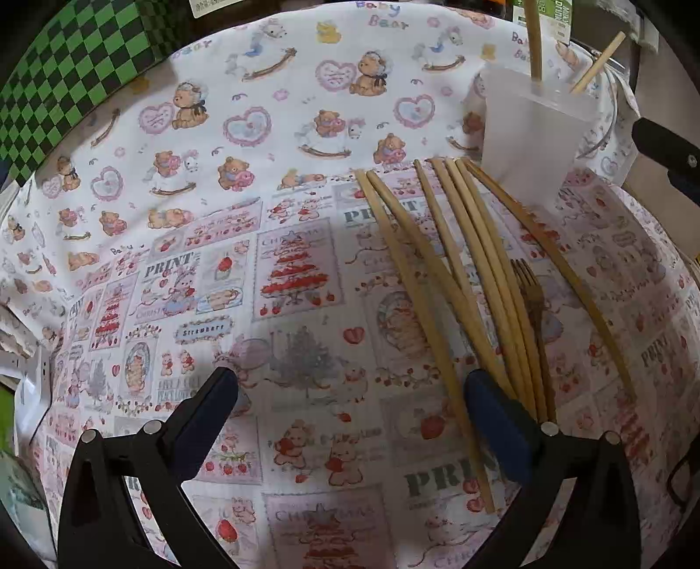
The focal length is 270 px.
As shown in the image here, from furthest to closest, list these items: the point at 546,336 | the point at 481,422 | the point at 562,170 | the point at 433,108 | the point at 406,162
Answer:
the point at 406,162 → the point at 433,108 → the point at 562,170 → the point at 546,336 → the point at 481,422

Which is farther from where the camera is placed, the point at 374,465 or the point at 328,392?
the point at 328,392

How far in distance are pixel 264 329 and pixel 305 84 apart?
6.55 inches

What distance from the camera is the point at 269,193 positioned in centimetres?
21.5

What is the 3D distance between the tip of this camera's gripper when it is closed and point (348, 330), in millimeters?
17

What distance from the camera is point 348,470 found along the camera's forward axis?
9.9 cm

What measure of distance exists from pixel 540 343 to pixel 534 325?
0.036 ft

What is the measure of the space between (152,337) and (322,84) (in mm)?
213

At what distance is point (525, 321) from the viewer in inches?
4.74

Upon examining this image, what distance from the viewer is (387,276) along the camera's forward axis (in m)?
0.152

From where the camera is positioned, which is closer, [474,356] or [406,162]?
[474,356]

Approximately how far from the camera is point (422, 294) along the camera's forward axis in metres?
0.143

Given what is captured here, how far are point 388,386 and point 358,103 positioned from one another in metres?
0.192

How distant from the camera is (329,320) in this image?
0.141 metres

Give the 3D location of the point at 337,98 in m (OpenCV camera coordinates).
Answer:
(-0.008, -0.142, 0.160)

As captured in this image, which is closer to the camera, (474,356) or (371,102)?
(474,356)

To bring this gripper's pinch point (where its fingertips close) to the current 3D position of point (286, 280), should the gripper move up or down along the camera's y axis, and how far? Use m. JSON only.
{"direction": "up", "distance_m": 0.042}

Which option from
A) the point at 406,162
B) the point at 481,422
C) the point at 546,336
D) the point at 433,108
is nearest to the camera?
the point at 481,422

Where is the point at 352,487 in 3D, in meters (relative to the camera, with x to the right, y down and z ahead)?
(0.002, 0.084, 0.094)

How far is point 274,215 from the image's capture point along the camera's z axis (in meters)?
0.196

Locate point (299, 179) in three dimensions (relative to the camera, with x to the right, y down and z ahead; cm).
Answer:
(-4.2, -9.6, 21.2)

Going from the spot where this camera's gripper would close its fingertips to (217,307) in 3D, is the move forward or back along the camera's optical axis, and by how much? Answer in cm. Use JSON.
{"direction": "forward", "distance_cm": 2.4}

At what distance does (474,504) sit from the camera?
0.265ft

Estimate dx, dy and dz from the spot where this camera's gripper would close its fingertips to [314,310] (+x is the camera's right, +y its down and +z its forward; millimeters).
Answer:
(-18, -25, 15)

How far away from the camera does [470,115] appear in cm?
18.6

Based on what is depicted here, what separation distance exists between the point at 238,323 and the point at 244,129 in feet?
0.459

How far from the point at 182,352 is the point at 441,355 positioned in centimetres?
14.8
